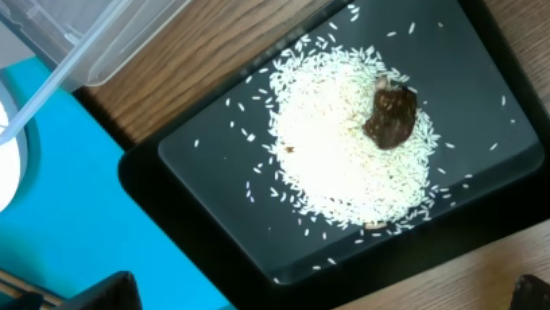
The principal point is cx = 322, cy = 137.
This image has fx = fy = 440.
What is the 3D position of the rice relative to the camera, given as x, y, z in inches with axes x right, y down, z forward?
=> [0.1, 0.5, 12.7]
